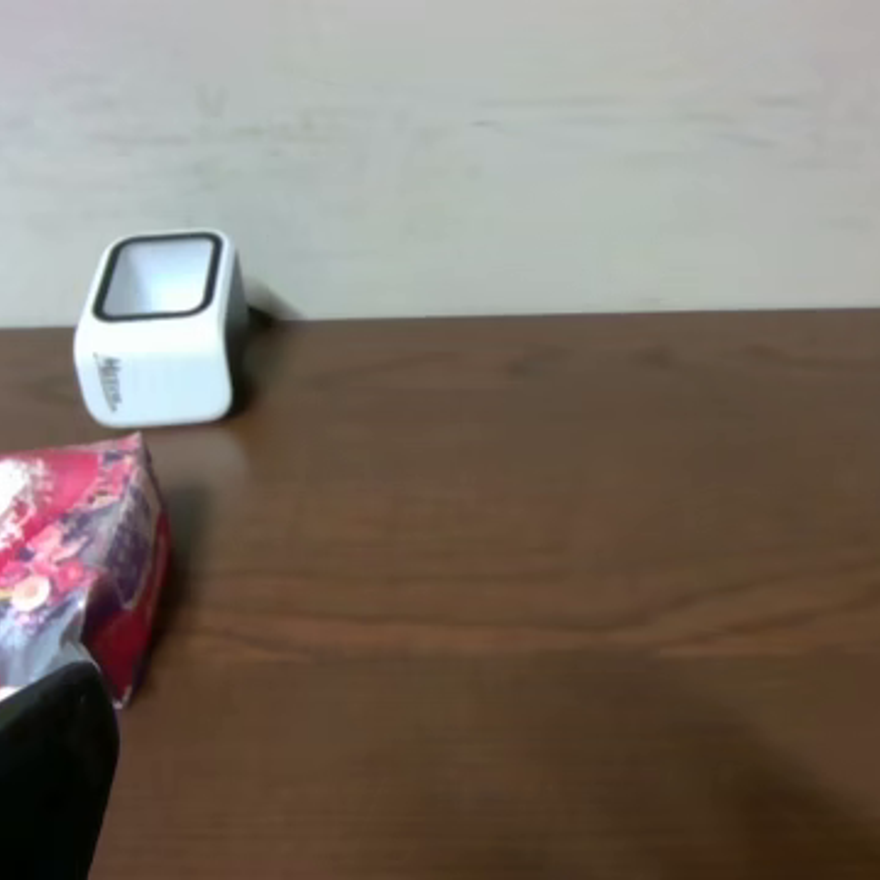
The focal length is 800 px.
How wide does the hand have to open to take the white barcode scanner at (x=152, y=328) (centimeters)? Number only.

9.0

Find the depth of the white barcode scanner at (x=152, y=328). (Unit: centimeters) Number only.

46.0

